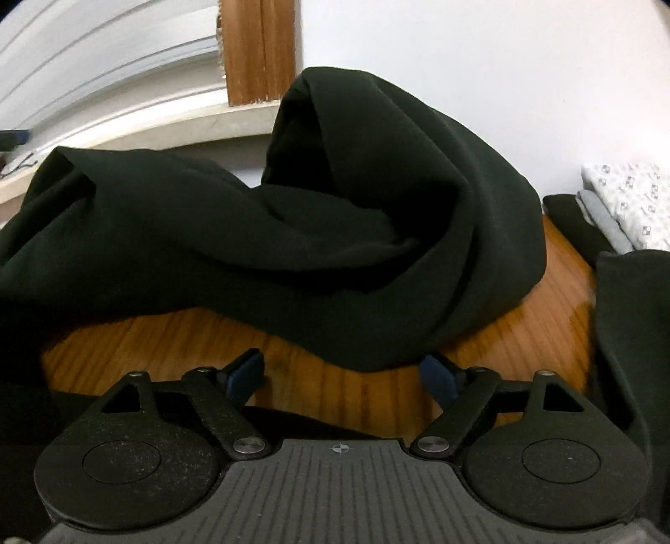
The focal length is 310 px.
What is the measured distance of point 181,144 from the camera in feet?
0.906

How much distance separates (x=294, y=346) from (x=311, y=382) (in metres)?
0.025

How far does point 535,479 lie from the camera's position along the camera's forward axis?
41 mm

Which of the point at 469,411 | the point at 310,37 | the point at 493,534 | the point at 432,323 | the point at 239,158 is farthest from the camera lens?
the point at 239,158

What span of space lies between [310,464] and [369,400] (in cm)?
10.2

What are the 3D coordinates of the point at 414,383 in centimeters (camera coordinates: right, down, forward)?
(3.7, 5.0, 15.5)

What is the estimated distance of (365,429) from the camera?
0.138m

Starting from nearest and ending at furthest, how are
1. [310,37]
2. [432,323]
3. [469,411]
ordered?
1. [469,411]
2. [432,323]
3. [310,37]

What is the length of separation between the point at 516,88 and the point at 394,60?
0.405 feet

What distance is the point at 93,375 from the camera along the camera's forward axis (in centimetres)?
15.1

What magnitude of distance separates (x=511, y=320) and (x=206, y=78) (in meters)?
0.423

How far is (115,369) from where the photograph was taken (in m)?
0.156

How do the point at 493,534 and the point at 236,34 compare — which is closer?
the point at 493,534

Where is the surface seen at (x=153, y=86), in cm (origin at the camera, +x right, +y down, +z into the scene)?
(-26.1, -27.4, 29.6)

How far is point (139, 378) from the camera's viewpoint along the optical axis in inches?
2.95

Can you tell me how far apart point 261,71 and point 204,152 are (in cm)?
10.8

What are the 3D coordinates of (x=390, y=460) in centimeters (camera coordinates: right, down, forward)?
(0.9, 3.3, 5.3)

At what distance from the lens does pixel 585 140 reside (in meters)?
0.252

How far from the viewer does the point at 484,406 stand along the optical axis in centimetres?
7.2

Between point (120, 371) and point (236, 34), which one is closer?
point (120, 371)

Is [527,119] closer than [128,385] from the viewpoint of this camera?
No

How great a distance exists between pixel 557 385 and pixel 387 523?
0.216 feet

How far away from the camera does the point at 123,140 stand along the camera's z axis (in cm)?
25.7
